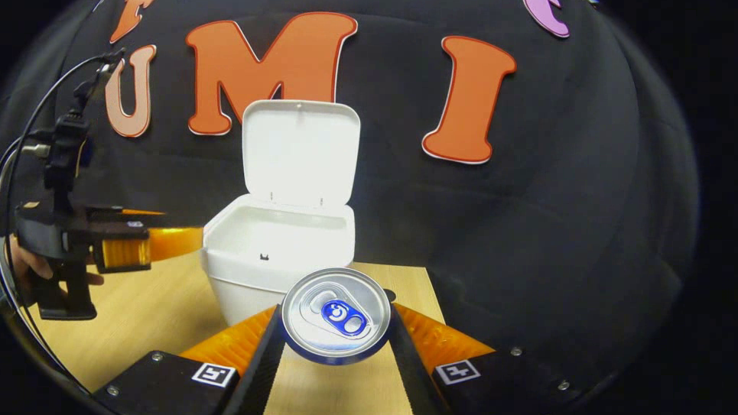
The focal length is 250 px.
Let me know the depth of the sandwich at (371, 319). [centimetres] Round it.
No sandwich in this image

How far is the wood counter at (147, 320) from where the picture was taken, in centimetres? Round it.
29 centimetres

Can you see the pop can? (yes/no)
Yes

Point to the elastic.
No elastic in this image

